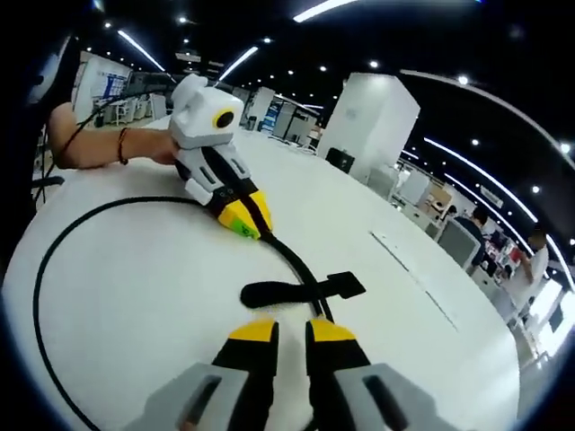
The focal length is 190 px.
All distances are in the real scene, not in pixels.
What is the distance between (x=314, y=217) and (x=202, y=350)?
0.888 ft

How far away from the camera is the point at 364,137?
7.883 feet

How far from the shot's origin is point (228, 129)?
18.4 centimetres

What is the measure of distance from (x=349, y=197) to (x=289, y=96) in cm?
620.7

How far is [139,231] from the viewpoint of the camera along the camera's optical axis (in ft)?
0.449

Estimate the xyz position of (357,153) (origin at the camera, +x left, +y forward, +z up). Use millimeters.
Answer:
(-982, 2518, 1109)

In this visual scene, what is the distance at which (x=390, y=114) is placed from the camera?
2.217 m

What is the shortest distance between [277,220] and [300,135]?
6.327 m

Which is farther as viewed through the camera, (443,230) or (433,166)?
(433,166)

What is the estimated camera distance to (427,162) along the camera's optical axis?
4.663 meters

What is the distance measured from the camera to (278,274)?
0.174 meters

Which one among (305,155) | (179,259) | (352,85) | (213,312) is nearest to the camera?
(213,312)

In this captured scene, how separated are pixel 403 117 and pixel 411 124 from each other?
1.063 ft

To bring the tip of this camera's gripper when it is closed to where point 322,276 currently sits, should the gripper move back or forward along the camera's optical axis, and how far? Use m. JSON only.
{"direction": "forward", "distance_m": 0.069}

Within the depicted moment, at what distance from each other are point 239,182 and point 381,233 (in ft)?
1.110

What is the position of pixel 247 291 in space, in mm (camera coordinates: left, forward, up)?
(32, 134, -47)

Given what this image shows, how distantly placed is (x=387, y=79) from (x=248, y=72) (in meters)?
4.152

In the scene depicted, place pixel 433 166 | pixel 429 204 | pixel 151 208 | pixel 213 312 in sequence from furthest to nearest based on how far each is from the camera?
pixel 433 166
pixel 429 204
pixel 151 208
pixel 213 312

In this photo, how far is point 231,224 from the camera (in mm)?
193

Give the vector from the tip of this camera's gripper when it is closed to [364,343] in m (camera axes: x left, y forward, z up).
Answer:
(-0.054, 0.008, -0.046)

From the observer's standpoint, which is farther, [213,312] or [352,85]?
[352,85]

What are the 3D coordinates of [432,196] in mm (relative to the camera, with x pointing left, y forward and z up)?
(-2033, 2131, 460)

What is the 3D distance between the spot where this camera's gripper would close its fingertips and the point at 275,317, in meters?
0.026

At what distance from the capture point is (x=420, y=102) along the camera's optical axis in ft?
7.696

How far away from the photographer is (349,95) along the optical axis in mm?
2547

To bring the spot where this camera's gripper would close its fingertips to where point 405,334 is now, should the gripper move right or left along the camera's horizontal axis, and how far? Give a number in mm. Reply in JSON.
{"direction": "right", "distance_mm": 117}

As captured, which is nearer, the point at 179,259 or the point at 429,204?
the point at 179,259
